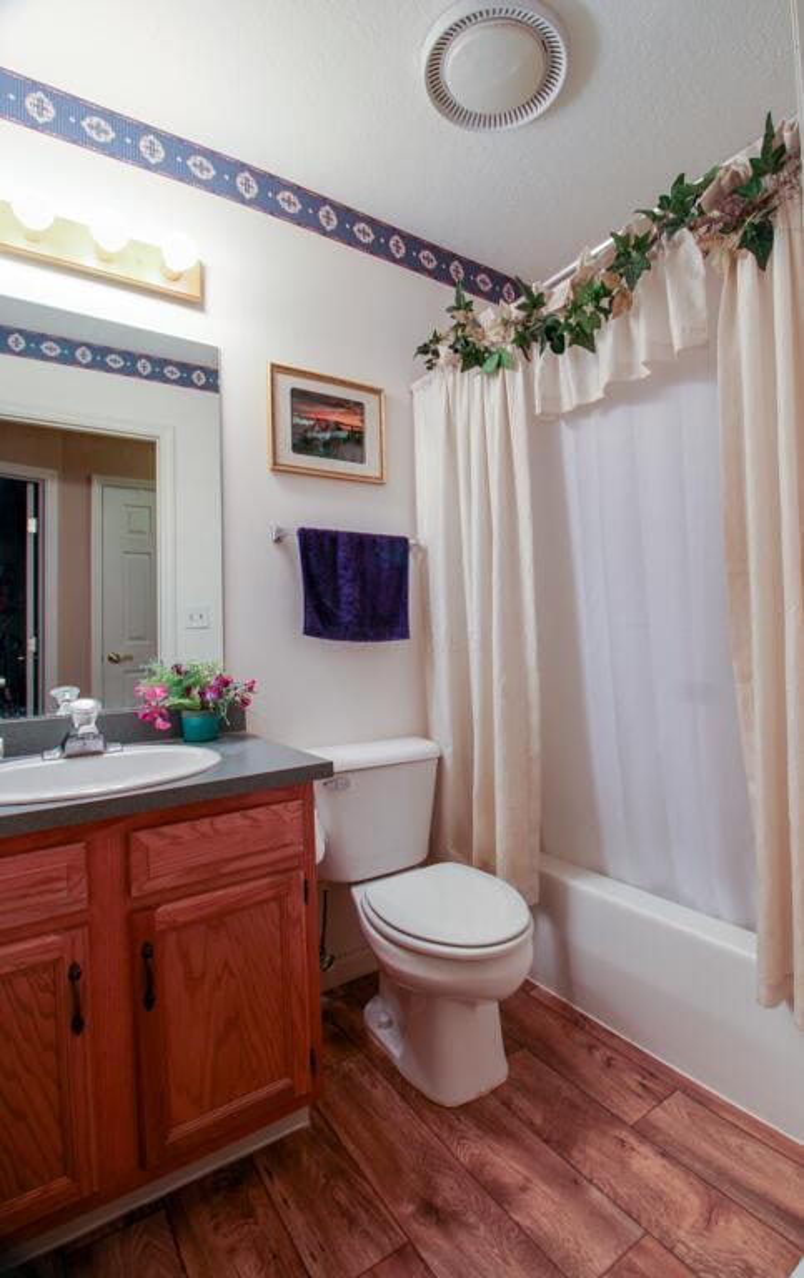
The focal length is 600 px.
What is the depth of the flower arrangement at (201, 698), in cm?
156.5
